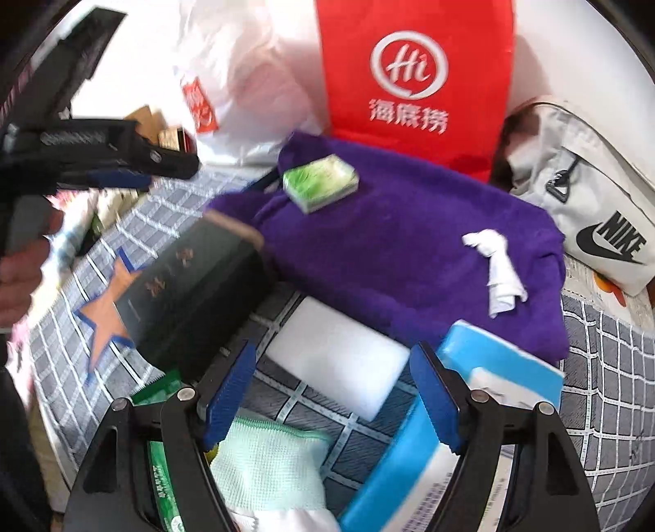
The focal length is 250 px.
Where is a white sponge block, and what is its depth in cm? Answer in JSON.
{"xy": [346, 361], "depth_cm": 14.4}
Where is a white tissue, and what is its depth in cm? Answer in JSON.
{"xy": [506, 285], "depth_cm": 17.4}
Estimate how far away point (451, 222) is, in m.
0.25
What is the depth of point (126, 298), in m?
0.15
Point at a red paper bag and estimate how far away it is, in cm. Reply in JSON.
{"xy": [417, 76], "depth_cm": 19.8}
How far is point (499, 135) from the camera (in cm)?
20.2
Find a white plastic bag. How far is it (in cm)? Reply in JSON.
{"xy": [246, 102], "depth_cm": 24.9}
